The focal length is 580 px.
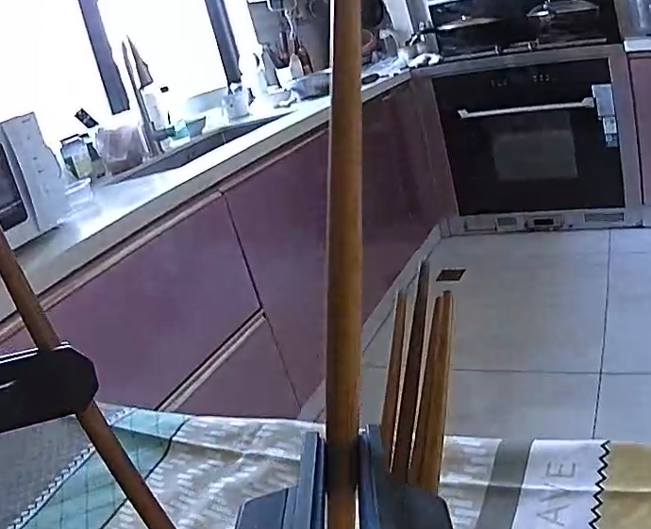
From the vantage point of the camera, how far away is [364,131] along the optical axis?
6.637 ft

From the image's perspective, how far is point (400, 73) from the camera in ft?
7.402

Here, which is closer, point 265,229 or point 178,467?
point 178,467

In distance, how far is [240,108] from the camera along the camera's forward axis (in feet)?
7.079

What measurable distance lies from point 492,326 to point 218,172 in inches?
41.65

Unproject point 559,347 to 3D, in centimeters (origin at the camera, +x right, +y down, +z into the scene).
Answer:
(70.7, 24.4, 164.5)

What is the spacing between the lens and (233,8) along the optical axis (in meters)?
2.362

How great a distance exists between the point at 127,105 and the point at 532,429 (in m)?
1.652

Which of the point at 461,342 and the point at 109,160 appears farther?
the point at 461,342

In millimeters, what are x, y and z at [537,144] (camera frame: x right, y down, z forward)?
(871, -505, 2257)

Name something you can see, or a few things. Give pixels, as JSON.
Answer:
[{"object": "lighter chopstick", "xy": [344, 221]}]

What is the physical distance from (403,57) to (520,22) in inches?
22.84

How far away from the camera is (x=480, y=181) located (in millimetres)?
2446

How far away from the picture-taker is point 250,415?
133.1cm

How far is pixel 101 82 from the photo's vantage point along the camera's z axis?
5.988 ft

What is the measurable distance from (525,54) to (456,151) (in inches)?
20.83

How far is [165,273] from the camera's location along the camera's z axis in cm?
113.4
